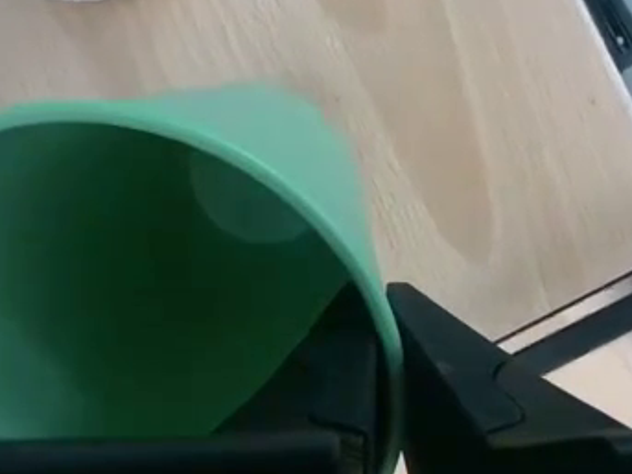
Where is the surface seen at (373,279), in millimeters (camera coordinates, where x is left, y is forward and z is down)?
(-8, 80, 6)

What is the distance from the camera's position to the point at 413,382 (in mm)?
86

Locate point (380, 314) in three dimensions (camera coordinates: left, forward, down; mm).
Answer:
(-9, 81, 10)

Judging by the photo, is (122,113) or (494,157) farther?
(494,157)

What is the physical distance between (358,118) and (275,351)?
0.283ft

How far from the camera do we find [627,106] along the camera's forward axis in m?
0.193

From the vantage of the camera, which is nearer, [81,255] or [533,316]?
[81,255]

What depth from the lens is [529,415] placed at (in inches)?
2.46

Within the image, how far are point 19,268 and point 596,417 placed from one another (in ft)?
0.346

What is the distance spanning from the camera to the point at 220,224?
0.184 meters

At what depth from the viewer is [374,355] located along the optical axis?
0.078 meters

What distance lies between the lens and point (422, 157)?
197mm

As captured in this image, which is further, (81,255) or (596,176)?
(596,176)

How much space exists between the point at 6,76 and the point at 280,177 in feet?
1.123

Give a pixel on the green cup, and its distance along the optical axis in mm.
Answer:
(102,299), 143 mm

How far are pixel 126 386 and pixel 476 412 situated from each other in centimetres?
9.2

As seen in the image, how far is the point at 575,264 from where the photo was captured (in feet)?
0.658

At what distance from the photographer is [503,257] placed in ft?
0.658
